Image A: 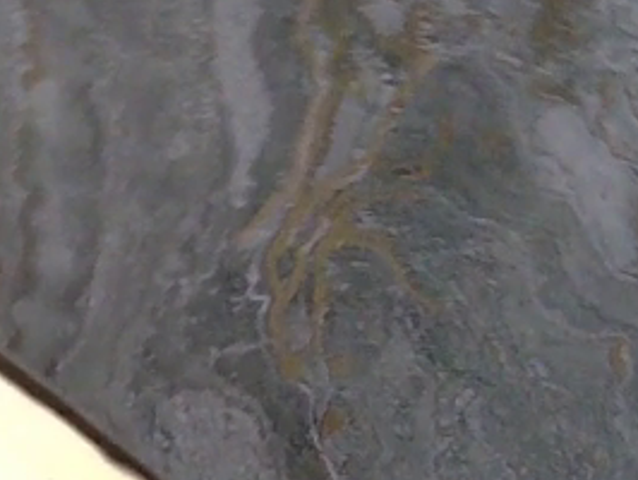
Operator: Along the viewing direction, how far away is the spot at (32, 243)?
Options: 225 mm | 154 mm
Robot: 225 mm
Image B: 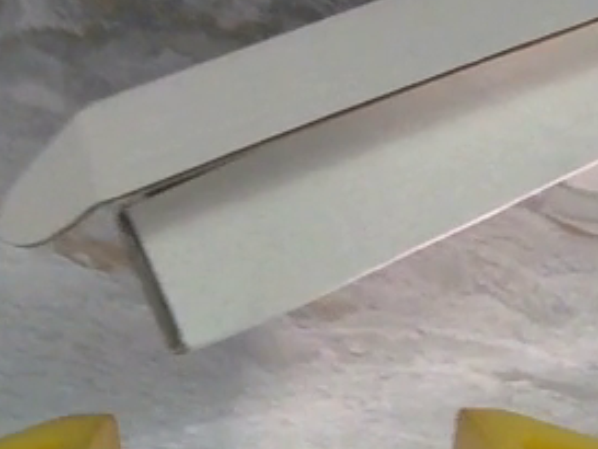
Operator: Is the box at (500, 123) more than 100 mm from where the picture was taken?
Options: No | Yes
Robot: Yes
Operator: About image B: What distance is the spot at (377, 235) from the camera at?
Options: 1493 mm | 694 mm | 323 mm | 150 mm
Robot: 150 mm
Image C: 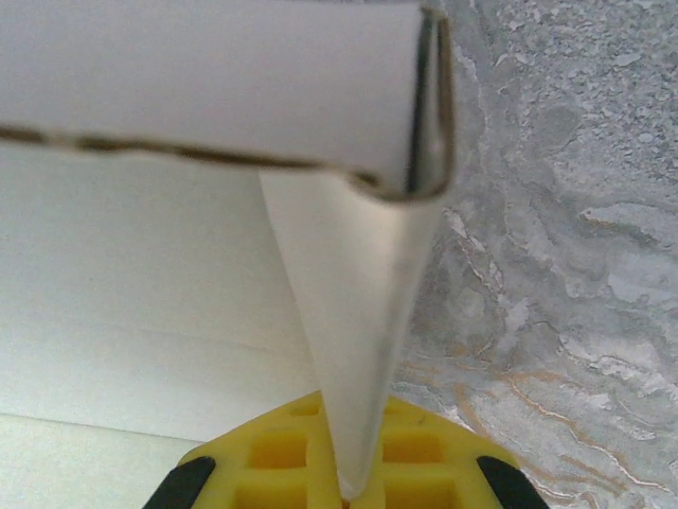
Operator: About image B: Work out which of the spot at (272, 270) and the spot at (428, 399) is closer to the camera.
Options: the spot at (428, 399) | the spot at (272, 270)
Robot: the spot at (272, 270)
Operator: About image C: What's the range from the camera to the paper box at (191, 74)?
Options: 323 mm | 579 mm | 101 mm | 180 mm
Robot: 101 mm
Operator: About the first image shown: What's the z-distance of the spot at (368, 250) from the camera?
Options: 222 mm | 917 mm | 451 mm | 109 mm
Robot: 222 mm
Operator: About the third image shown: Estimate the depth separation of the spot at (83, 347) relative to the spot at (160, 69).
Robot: 22 mm
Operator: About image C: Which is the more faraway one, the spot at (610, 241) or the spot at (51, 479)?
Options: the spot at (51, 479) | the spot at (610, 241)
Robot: the spot at (51, 479)
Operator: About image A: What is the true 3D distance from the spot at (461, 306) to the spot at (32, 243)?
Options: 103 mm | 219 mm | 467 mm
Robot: 103 mm
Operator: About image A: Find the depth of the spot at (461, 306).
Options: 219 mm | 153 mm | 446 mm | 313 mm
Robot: 219 mm
